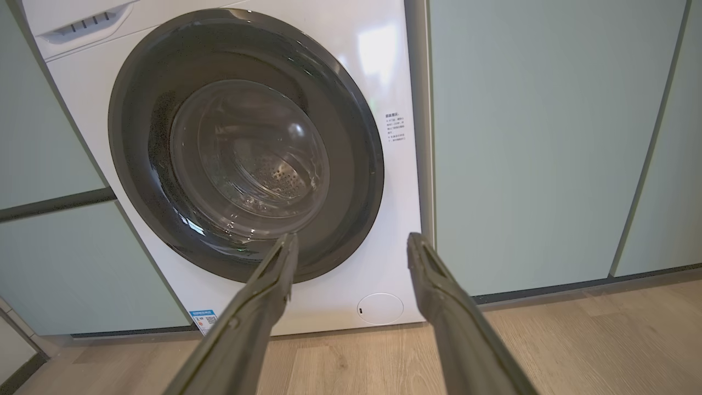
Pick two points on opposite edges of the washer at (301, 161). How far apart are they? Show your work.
Physical span: about 60.6 cm
Edges: (101, 169), (415, 158)
Span in the image = sqrt((415 - 101)^2 + (169 - 158)^2) = 314 px
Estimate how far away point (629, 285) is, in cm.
66.2
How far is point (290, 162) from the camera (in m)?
0.521
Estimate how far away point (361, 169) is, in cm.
47.3
